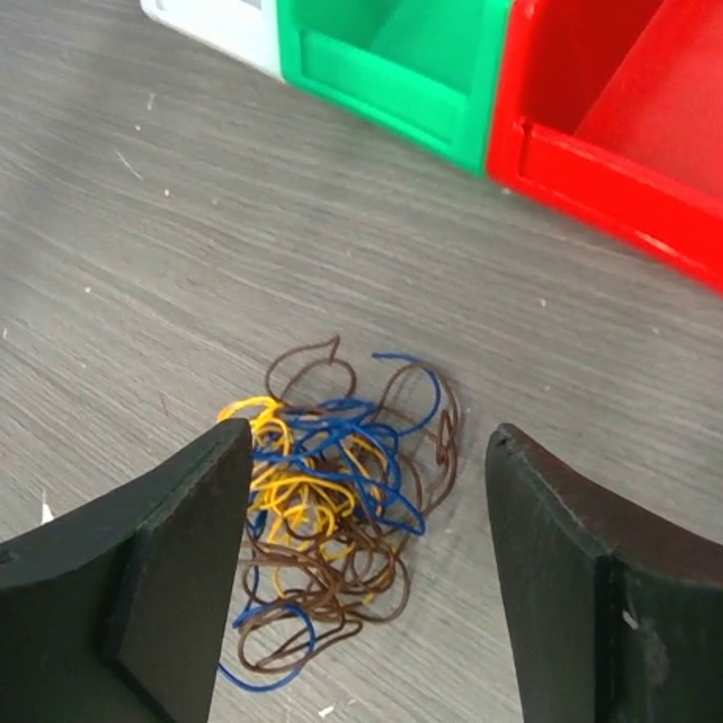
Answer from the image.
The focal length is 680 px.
Query: Compared with the left side of the image, does the right side show more or less of the white bin at pixel 212,2?
Result: less
Query: Would the NumPy slice img[:, :img.shape[1] // 2] include the part of the white bin at pixel 212,2?
Result: yes
